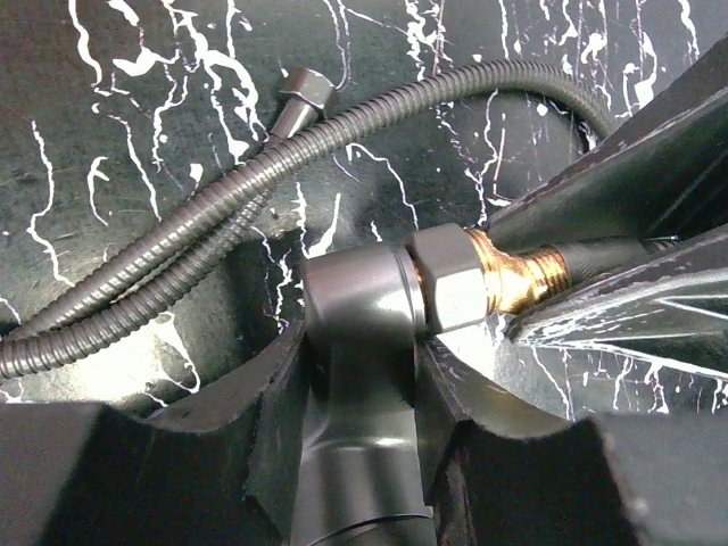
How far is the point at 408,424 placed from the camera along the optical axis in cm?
13.7

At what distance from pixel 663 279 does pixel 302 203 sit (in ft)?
0.490

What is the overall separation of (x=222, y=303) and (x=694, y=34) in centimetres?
33.4

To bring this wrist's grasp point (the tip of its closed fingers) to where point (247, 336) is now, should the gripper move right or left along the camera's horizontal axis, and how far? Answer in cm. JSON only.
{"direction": "left", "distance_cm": 5.3}

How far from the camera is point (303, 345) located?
0.407ft

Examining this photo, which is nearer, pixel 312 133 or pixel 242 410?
pixel 242 410

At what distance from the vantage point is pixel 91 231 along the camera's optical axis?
0.593ft

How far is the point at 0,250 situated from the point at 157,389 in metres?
0.082

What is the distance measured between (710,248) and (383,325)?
0.077 metres

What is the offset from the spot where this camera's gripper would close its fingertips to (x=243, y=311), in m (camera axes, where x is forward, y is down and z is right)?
(0.055, -0.004, -0.054)

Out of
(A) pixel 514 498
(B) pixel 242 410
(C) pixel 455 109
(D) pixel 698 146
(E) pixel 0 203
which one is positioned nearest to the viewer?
(A) pixel 514 498

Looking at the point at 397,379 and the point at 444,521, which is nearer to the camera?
the point at 444,521

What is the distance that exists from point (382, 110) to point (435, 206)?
5.7cm

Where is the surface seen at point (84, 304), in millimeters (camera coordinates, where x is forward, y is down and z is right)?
(170, 10, -108)

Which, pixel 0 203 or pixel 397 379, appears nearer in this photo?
pixel 397 379

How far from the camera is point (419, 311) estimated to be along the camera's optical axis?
11.1cm

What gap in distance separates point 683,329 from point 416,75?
0.542 feet

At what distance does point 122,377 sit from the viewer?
189 millimetres

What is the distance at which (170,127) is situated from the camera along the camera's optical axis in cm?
18.7

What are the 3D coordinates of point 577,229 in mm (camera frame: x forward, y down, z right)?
(143, -16, 68)

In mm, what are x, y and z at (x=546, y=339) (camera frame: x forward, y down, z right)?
(120, 17, 49)

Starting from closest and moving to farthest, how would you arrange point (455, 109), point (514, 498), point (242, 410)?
1. point (514, 498)
2. point (242, 410)
3. point (455, 109)

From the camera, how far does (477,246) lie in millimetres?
116

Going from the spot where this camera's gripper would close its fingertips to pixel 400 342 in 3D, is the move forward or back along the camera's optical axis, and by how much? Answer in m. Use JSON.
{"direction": "back", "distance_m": 0.035}

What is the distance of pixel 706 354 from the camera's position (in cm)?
13.0

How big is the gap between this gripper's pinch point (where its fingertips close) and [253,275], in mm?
77

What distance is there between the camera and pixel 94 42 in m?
0.175
